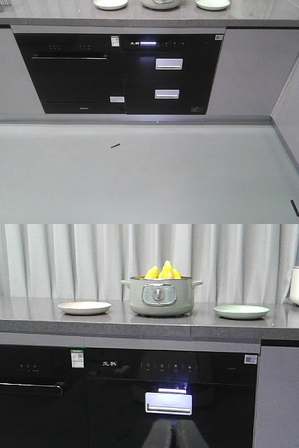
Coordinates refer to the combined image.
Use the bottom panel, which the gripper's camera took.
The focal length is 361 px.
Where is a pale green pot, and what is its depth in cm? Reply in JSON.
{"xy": [161, 296], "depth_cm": 123.4}
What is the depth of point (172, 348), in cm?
119.6
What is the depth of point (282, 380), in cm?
117.8
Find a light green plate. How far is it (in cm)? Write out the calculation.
Position in the image: (241, 311)
Edges: (215, 312), (267, 312)
Size in the image = 267 - 215 = 52 px
Real size ≈ 17.9 cm
Distance = focal length · real size / size in the image = 361 · 17.9 / 52 = 124.3 cm
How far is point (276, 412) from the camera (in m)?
1.212
